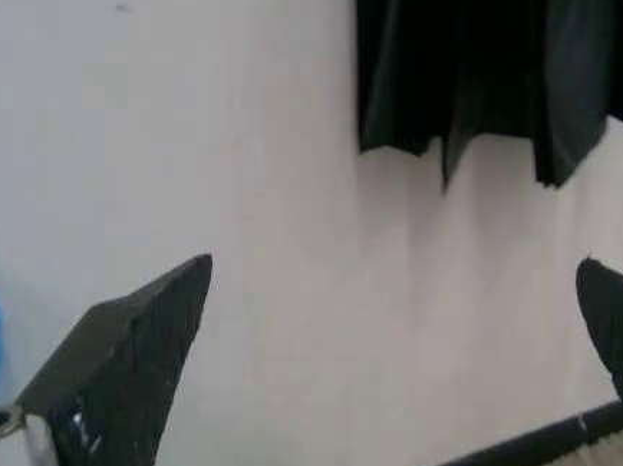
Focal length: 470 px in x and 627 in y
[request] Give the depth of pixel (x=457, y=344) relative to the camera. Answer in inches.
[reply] 21 in
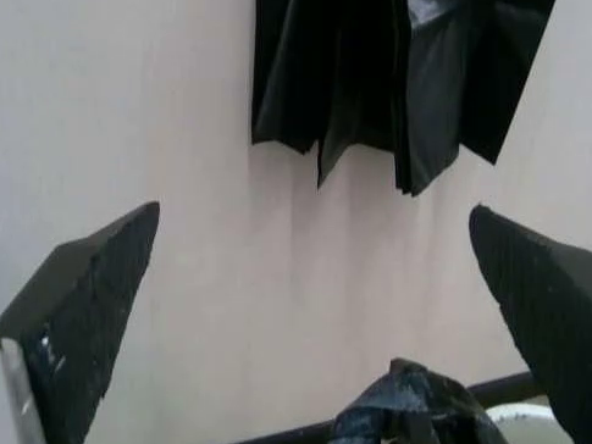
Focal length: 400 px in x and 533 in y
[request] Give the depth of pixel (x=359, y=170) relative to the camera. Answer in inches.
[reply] 18 in
